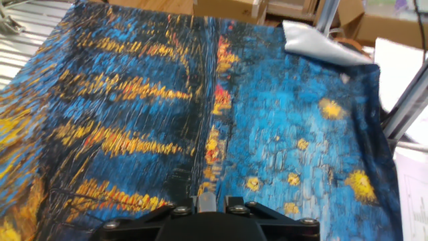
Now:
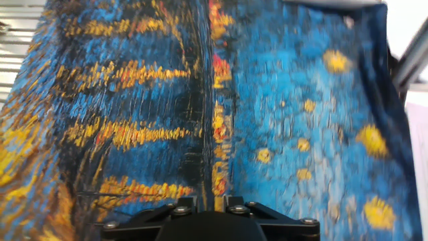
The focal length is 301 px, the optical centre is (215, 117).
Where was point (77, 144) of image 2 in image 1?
[64, 143]
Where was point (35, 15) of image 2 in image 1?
[52, 24]
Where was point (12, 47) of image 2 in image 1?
[21, 46]
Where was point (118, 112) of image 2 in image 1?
[114, 119]
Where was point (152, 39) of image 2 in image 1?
[160, 62]
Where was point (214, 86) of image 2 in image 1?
[213, 111]
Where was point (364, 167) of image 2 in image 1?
[352, 209]
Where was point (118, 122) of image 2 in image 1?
[111, 129]
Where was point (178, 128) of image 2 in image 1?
[171, 144]
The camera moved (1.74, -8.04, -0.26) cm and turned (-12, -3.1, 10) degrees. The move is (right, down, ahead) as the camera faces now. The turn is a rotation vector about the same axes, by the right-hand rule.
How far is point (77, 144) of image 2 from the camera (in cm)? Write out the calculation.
Match in image 1: (64, 143)
Lens distortion: small
With the camera's turn undone = (64, 143) rotated by (12, 3.1, -10) degrees = (86, 104)
Shift in y = 104 - 144 = -40 px
Pixels from centre = 104 - 117 = -13 px
Depth = (focal length × move down - pixels from centre × move ahead) / shift = (301 × (-8.04) - (-13) × (-0.26)) / (-40) = (-2420.04 - 3.38) / (-40) = -2423.42 / (-40) = 60.6 cm
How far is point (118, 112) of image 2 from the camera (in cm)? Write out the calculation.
Match in image 1: (114, 119)
Lens distortion: small
With the camera's turn undone = (114, 119) rotated by (12, 3.1, -10) degrees = (127, 72)
Shift in y = 72 - 112 = -40 px
Pixels from centre = 72 - 117 = -45 px
Depth = (focal length × move down - pixels from centre × move ahead) / shift = (301 × (-8.04) - (-45) × (-0.26)) / (-40) = (-2420.04 - 11.7) / (-40) = -2431.74 / (-40) = 60.8 cm
